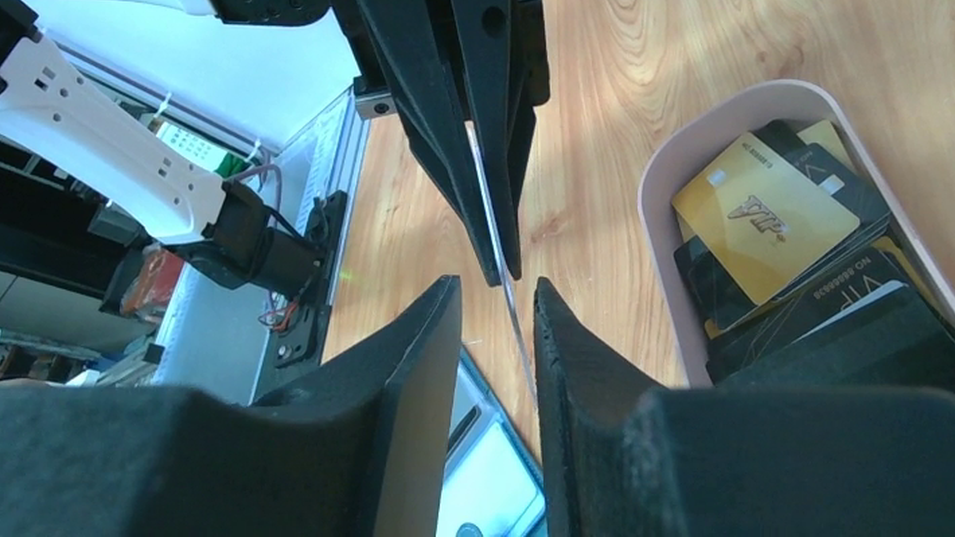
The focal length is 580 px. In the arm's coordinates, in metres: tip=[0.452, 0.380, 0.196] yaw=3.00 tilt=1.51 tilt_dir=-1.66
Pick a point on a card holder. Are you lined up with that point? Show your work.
Card holder: pixel (792, 100)
Spot straight below the gripper: (750, 429)
Offset right in the image ≈ 0.067 m
Offset up in the image ≈ 0.134 m
Image right, in the arm's axes = (cos(yaw), sin(yaw)) = (cos(3.00), sin(3.00)) = (-0.990, 0.141)
Image up, in the arm's axes = (-sin(yaw), cos(yaw)) = (-0.141, -0.990)
Move = offset right × image right + offset up × image up = 0.067 × (-0.990, 0.141) + 0.134 × (-0.141, -0.990) = (-0.085, -0.123) m
New position = tip + move = (0.452, 0.380) + (-0.085, -0.123) = (0.367, 0.257) m
Distance to move = √((-0.085)² + (-0.123)²) = 0.150 m
Lined up (within 0.02 m)? 0.150 ≥ 0.02, so no
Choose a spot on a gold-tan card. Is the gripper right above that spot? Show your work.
Gold-tan card: pixel (766, 220)
Spot straight below the gripper: (750, 429)
Offset right in the image ≈ 0.037 m
Offset up in the image ≈ 0.081 m
Image right, in the arm's axes = (cos(yaw), sin(yaw)) = (cos(3.00), sin(3.00)) = (-0.990, 0.141)
Image up, in the arm's axes = (-sin(yaw), cos(yaw)) = (-0.141, -0.990)
Move = offset right × image right + offset up × image up = 0.037 × (-0.990, 0.141) + 0.081 × (-0.141, -0.990) = (-0.048, -0.075) m
New position = tip + move = (0.452, 0.380) + (-0.048, -0.075) = (0.404, 0.305) m
Distance to move = √((-0.048)² + (-0.075)²) = 0.089 m
Lined up (within 0.02 m)? 0.089 ≥ 0.02, so no
